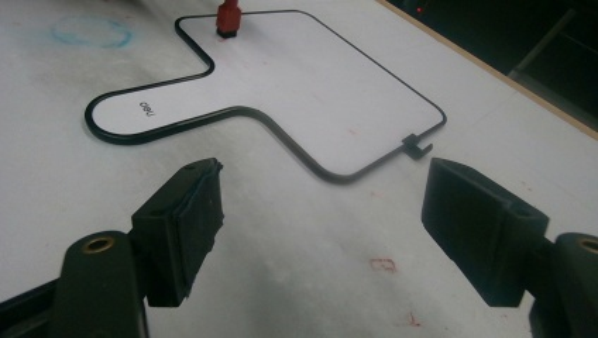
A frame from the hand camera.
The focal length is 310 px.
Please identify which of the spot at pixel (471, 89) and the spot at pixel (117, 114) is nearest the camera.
The spot at pixel (117, 114)
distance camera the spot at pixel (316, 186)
0.177 metres
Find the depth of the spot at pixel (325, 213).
0.166 metres
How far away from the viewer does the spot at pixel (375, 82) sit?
0.275 metres
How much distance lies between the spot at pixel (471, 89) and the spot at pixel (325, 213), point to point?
0.271 metres
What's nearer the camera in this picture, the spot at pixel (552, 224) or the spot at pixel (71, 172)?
The spot at pixel (71, 172)
